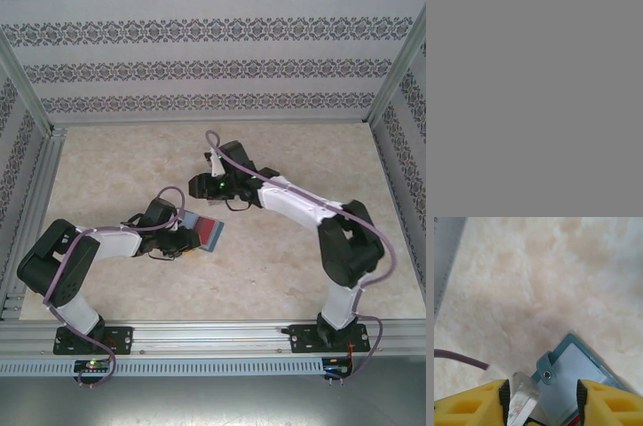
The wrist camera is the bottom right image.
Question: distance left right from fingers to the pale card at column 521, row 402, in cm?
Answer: Left: 2.0 centimeters

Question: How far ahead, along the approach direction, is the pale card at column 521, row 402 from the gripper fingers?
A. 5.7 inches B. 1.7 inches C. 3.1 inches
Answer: B

